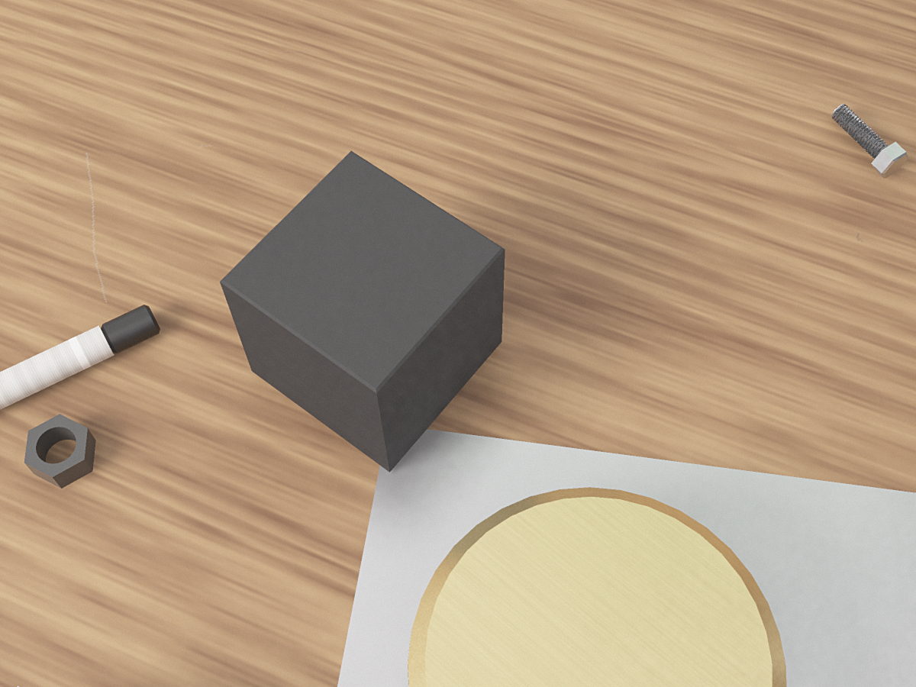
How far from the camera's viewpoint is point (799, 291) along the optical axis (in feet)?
1.182

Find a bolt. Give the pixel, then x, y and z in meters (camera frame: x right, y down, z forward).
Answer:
(871,142), at (0.126, -0.061, 0.377)

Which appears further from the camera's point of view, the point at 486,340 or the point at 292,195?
the point at 292,195

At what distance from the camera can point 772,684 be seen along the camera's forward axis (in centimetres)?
27.1

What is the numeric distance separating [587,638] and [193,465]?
0.122 m

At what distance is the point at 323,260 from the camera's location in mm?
307

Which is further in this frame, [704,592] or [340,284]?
[340,284]

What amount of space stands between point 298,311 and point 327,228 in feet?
0.081

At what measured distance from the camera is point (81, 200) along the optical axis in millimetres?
379

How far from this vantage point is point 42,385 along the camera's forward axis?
344 mm

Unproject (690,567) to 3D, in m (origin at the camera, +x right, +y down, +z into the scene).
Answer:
(0.053, 0.052, 0.284)

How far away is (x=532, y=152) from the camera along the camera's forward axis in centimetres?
38.5

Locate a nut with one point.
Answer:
(51, 437)

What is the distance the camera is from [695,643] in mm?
276

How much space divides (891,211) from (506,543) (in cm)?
17.1

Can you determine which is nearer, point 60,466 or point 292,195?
point 60,466

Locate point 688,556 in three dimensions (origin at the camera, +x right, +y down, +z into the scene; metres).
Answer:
(0.053, 0.049, 0.285)

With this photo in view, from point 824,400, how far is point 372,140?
15.8 cm

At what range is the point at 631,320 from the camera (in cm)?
35.6
